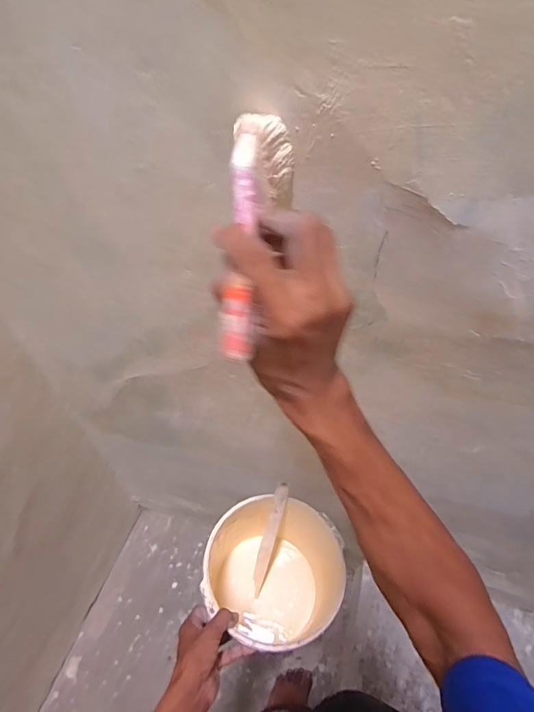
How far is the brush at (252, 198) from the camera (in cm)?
28.4
